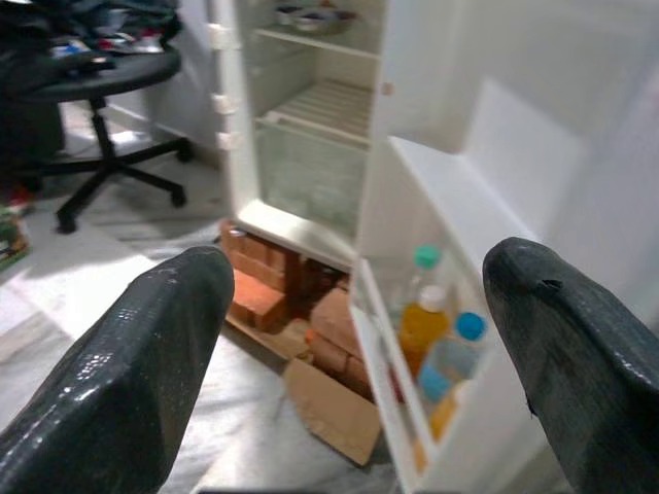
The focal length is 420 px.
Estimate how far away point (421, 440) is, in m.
0.455
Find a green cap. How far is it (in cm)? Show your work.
Position in the image: (426, 254)
Opposite edges: (414, 256), (440, 256)
Apparent size = 440 - 414 = 26 px
Physical size ≈ 3.3 cm
Depth = focal length * physical size / apparent size = 420 * 3.3 / 26 = 53.3 cm
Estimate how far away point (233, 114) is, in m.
0.821
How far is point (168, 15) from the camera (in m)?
1.124
